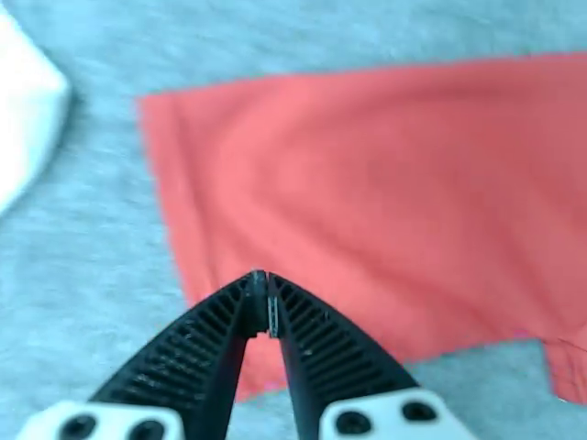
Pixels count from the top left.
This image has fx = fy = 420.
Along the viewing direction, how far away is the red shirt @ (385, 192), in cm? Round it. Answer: approximately 22cm
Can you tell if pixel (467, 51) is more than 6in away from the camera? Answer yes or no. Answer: yes
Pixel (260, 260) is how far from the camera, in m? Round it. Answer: approximately 0.22m
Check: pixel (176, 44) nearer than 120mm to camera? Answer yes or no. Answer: no
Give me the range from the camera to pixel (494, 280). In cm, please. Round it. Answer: approximately 22cm
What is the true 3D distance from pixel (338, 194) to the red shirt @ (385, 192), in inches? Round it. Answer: approximately 1in
